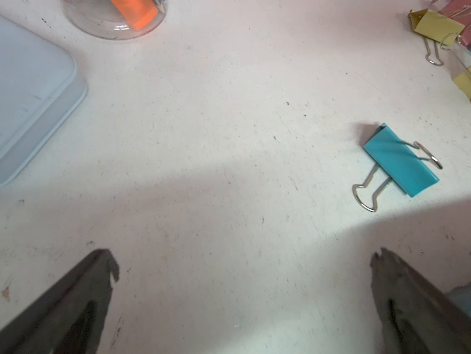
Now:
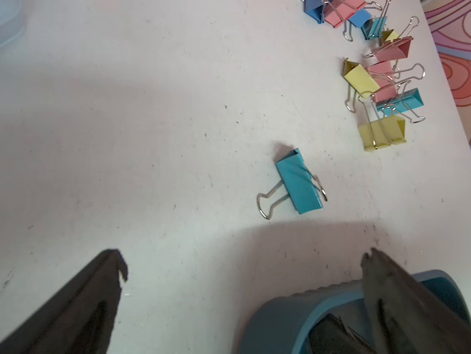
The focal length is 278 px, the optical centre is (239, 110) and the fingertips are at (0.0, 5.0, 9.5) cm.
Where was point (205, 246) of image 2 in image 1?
[308, 257]
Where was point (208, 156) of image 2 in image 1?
[284, 158]
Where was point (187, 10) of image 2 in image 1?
[222, 24]
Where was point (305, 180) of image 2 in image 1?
[406, 155]
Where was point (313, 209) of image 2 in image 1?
[427, 187]
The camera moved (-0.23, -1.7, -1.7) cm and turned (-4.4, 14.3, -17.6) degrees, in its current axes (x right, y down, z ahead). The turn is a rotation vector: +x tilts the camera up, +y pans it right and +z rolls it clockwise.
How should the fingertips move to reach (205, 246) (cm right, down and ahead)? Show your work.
Match in image 1: (308, 257)
Lens distortion: small, but non-square pixels can throw off triangulation
Depth by eye ~ 20.7 cm
Right of the camera ~ -2.6 cm
Down from the camera ~ 9.5 cm
From the fingertips = (right, down, depth) - fingertips = (-2.6, 9.5, 20.7) - (0.0, 5.0, 9.5) = (-2.6, 4.5, 11.2) cm
Between the fingers? no
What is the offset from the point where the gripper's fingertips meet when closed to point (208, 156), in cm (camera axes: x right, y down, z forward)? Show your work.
Match in image 1: (284, 158)
Lens distortion: small
With the camera's turn undone = (284, 158) rotated by (4.4, -14.3, 17.6) degrees = (202, 137)
Shift in y = 137 - 156 = -19 px
Pixels from centre = 137 - 110 = 27 px
Depth = (focal length * move down - pixels from centre * move ahead) / shift = (278 * (-1.7) - 27 * (-1.7)) / (-19) = (-472.6 - (-45.9)) / (-19) = -426.7 / (-19) = 22.5 cm
Right of the camera ~ -2.5 cm
Down from the camera ~ 3.5 cm
From the fingertips = (right, down, depth) - fingertips = (-2.5, 3.5, 22.5) - (0.0, 5.0, 9.5) = (-2.5, -1.5, 13.0) cm
Between the fingers? no
